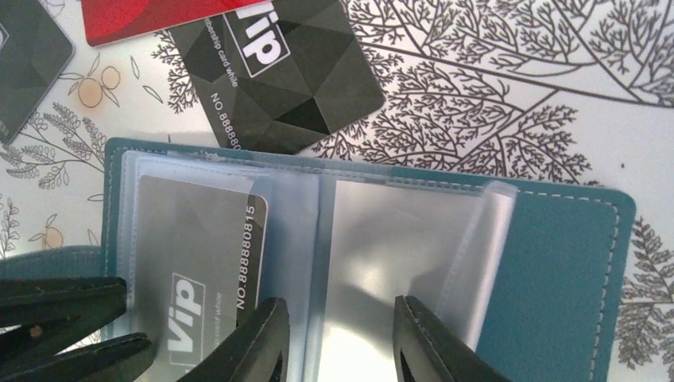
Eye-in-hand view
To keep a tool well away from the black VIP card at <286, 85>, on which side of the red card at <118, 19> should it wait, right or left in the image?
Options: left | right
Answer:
left
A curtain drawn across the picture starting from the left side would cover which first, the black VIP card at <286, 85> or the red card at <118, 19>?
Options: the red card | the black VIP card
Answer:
the red card
